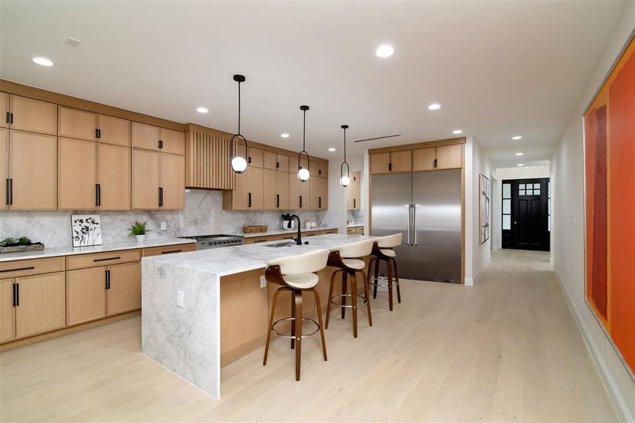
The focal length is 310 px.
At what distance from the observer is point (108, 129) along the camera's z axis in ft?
12.6

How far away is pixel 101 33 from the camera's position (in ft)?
7.39

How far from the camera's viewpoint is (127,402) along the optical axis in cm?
215

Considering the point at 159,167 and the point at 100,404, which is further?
the point at 159,167

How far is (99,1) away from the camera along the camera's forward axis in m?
1.92

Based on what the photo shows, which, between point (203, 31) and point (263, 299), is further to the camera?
point (263, 299)

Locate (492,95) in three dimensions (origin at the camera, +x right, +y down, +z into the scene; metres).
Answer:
(1.93, -1.28, 3.43)

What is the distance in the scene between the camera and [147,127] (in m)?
4.22

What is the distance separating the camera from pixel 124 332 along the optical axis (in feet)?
11.2

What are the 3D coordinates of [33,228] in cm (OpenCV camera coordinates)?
(-323, 20, 354)

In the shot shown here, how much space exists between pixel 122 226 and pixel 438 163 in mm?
5177

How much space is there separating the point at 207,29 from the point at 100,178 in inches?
102

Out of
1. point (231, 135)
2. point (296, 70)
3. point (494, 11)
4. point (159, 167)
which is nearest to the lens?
point (494, 11)

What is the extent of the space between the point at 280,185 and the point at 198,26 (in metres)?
4.38

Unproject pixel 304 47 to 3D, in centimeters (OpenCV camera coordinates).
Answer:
(-10, -129, 244)

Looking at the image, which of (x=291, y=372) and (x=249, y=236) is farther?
(x=249, y=236)

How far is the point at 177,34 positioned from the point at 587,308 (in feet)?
14.3

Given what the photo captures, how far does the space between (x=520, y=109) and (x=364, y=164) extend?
304 centimetres

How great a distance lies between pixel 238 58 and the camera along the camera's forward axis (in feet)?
8.63

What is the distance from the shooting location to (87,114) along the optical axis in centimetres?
366

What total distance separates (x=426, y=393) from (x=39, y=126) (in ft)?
14.7

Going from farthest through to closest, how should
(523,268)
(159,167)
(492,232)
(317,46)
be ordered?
(492,232) → (523,268) → (159,167) → (317,46)

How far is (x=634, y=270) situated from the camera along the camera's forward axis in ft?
5.49
